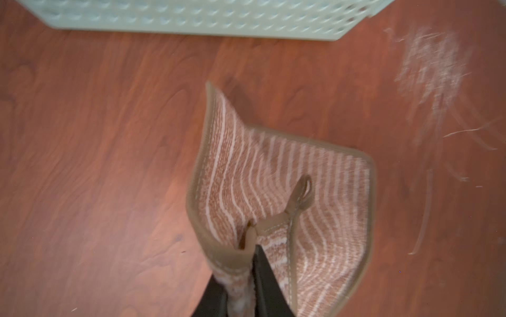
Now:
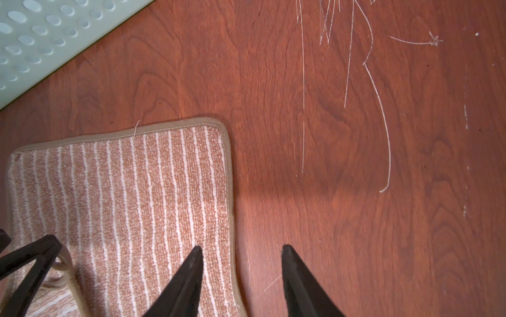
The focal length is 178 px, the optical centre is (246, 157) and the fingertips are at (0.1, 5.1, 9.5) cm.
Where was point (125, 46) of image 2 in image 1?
[297, 58]
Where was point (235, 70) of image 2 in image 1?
[363, 128]
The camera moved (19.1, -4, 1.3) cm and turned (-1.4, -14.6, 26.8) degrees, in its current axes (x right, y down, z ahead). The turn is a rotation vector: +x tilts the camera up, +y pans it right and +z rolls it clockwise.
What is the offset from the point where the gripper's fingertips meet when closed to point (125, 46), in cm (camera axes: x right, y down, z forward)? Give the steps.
Match in image 1: (297, 58)
Lens distortion: small
Without the rotation = (297, 58) rotated by (1.4, 14.6, -26.8) degrees = (292, 20)
Disparity in x = 292 − 125 = 167 px
Pixels from centre = 292 − 246 = 46 px
Depth = (focal length × move right − pixels from centre × move ahead) / disparity = (178 × 19.1 − 46 × 1.3) / 167 = (3399.8 − 59.8) / 167 = 3340 / 167 = 20.0 cm
Right of the camera ≈ -13.7 cm
Down from the camera ≈ -11.6 cm
From the fingertips = (right, down, depth) − fingertips = (-13.7, -11.6, 20.0) − (0.1, 5.1, 9.5) = (-13.8, -16.7, 10.5) cm
If I closed now, would that point be between the fingertips? no
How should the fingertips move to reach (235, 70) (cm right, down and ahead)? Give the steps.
Match in image 1: (363, 128)
Lens distortion: small
Without the rotation = (363, 128) rotated by (1.4, 14.6, -26.8) degrees = (406, 43)
Disparity in x = 406 − 235 = 171 px
Pixels from centre = 406 − 246 = 160 px
Depth = (focal length × move right − pixels from centre × move ahead) / disparity = (178 × 19.1 − 160 × 1.3) / 171 = (3399.8 − 208) / 171 = 3191.8 / 171 = 18.7 cm
Right of the camera ≈ -1.2 cm
Down from the camera ≈ -8.5 cm
From the fingertips = (right, down, depth) − fingertips = (-1.2, -8.5, 18.7) − (0.1, 5.1, 9.5) = (-1.3, -13.6, 9.2) cm
If I closed now, would that point be between the fingertips? no
